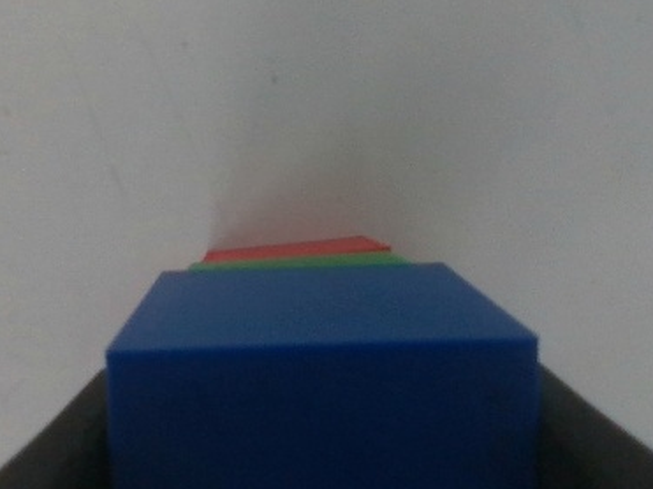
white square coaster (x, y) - Not found
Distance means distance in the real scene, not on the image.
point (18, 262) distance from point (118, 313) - 0.033 metres
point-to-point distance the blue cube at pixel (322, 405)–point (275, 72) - 0.150 metres
